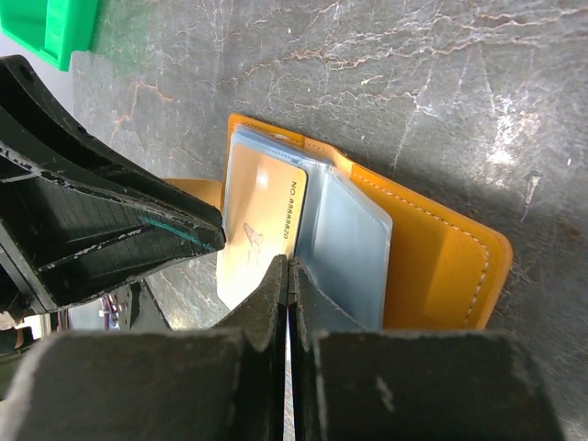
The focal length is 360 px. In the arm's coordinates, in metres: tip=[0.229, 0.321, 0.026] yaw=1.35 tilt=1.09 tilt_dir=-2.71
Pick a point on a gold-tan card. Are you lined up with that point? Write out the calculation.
Gold-tan card: at (264, 192)
Spot straight below the gripper: (315, 258)
Error right in the picture ~ -0.017 m
Error up in the picture ~ 0.029 m
Picture right, in the arm's axes = (cos(yaw), sin(yaw)) = (cos(1.35), sin(1.35)) = (0.219, 0.976)
Picture up, in the arm's axes = (-sin(yaw), cos(yaw)) = (-0.976, 0.219)
Move = error right * picture right + error up * picture up = -0.017 * (0.219, 0.976) + 0.029 * (-0.976, 0.219) = (-0.032, -0.010) m
Target = tip + move = (0.229, 0.321) + (-0.032, -0.010) = (0.197, 0.311) m
Distance to move = sqrt((-0.032)**2 + (-0.010)**2) = 0.034 m
Lined up (within 0.02 m)? 0.034 >= 0.02, so no
